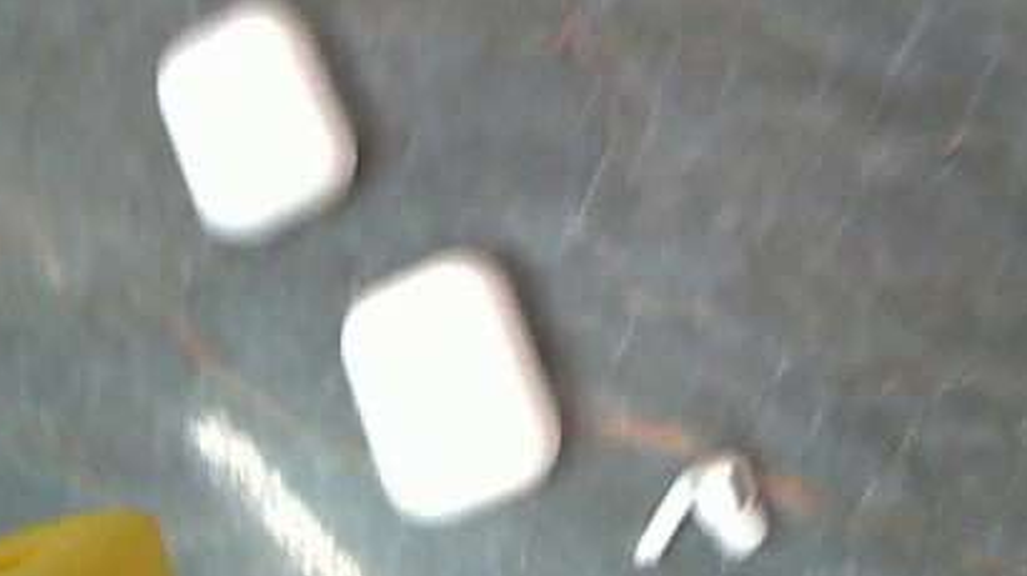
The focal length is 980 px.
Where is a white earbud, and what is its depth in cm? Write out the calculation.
Location: (717, 489)
Endpoints: (655, 513), (763, 504)
Span in pixels = sqrt((763 - 655)**2 + (513 - 504)**2) = 108 px
Actual span ~ 2.5 cm
Depth = focal length * actual span / span in pixels = 980 * 2.5 / 108 = 22.7 cm
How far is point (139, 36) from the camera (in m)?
0.286
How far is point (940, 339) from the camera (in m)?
0.234
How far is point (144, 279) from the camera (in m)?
0.267
